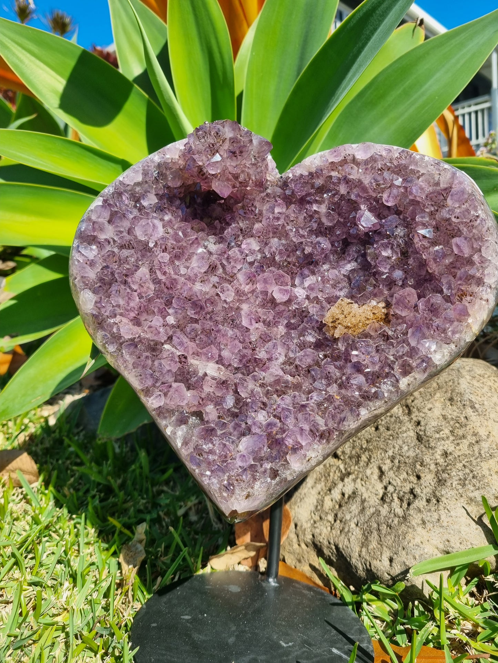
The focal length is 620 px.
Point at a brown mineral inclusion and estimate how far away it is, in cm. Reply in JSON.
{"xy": [353, 317], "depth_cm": 30.0}
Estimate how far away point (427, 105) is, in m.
0.38
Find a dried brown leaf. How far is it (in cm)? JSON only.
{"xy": [235, 555], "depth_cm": 39.6}
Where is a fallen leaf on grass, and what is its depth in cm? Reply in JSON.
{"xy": [260, 532], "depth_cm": 40.9}
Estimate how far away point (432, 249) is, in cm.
28.8
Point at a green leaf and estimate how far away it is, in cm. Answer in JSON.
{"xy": [377, 64], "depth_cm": 42.3}
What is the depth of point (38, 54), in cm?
38.7
